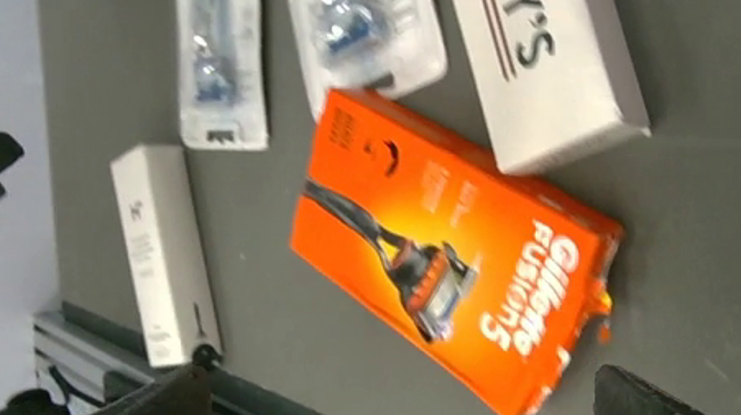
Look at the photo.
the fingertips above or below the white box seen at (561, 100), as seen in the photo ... below
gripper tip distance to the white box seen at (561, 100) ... 5.9 in
